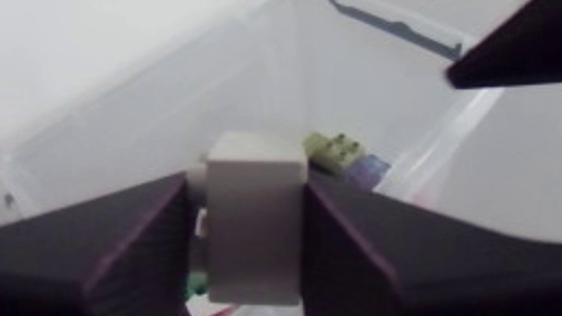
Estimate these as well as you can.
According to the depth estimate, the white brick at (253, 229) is 9 centimeters from the camera.
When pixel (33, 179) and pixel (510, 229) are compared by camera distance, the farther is pixel (510, 229).
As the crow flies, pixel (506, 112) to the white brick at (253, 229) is 47 centimeters.
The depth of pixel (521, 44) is 18 centimeters.
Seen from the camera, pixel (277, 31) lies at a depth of 38 centimeters.
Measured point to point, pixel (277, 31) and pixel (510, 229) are 26 centimeters apart.
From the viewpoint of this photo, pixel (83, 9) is 52 centimeters away.
